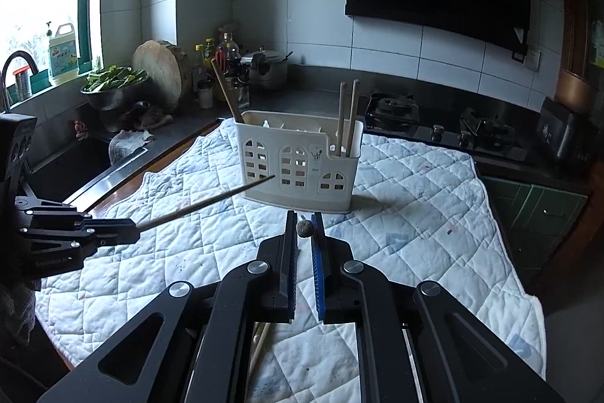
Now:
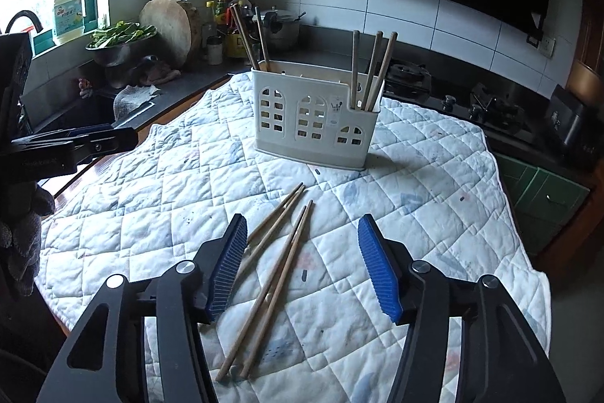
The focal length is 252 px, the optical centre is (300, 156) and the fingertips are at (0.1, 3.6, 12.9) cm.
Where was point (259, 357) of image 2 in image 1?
[248, 392]
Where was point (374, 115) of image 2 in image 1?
[354, 160]
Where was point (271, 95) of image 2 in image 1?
[254, 146]
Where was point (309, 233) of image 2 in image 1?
[295, 278]
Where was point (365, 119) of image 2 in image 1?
[346, 165]
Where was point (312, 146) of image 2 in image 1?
[297, 193]
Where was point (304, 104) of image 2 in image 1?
[286, 154]
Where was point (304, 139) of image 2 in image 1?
[289, 187]
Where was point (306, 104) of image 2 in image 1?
[288, 154]
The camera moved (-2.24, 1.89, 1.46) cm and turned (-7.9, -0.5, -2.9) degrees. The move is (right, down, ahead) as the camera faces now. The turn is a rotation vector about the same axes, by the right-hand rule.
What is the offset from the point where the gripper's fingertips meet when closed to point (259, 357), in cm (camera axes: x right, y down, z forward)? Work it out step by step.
Match in image 1: (248, 392)
Lens distortion: too large to triangulate
Depth ≈ 17.2 cm
Right of the camera ≈ -3.7 cm
Down from the camera ≈ 18.2 cm
Offset = (right, down, depth) - fingertips = (-3.7, 18.2, 17.2) - (0.1, 3.6, 12.9) = (-3.8, 14.6, 4.3) cm
Between the fingers? no
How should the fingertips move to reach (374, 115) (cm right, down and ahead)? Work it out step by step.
Match in image 1: (354, 160)
Lens distortion: too large to triangulate
Depth ≈ 34.2 cm
Right of the camera ≈ 10.6 cm
Down from the camera ≈ -5.9 cm
Offset = (right, down, depth) - fingertips = (10.6, -5.9, 34.2) - (0.1, 3.6, 12.9) = (10.5, -9.5, 21.3) cm
Between the fingers? no
